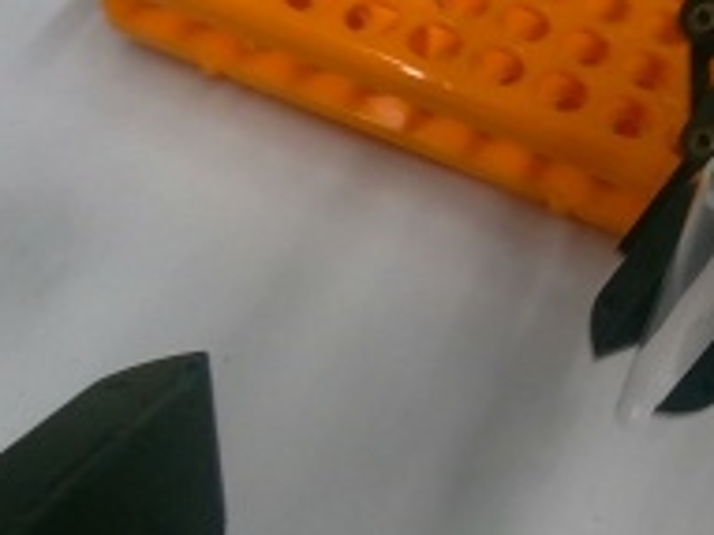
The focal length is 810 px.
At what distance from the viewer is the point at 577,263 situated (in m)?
0.278

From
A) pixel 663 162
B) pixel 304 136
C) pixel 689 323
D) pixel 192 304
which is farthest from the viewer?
pixel 304 136

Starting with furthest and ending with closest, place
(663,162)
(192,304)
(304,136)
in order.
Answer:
(304,136)
(192,304)
(663,162)

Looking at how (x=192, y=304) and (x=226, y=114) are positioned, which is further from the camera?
(x=226, y=114)

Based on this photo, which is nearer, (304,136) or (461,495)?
(461,495)

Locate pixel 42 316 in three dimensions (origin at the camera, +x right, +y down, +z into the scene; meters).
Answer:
(-0.098, 0.016, 0.279)

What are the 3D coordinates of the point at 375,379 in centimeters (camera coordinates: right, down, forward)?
(0.7, 3.6, 26.0)

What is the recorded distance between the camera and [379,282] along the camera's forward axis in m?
0.279

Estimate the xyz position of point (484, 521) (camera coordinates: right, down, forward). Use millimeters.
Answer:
(38, 76, 234)

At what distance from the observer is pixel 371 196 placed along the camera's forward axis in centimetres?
29.8

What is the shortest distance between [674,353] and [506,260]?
0.130m

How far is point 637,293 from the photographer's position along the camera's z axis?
155 mm

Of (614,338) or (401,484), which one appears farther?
(401,484)

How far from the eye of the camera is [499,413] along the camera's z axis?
0.825ft

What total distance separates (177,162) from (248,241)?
4.3 cm

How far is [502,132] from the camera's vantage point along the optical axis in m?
0.258

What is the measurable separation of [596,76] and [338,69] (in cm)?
8.5

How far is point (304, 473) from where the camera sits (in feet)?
0.806

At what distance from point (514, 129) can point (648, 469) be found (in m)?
0.115

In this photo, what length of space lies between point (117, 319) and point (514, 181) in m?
0.138

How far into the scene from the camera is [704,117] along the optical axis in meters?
0.149

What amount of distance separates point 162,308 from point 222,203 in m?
0.044

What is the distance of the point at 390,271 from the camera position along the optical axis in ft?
0.922
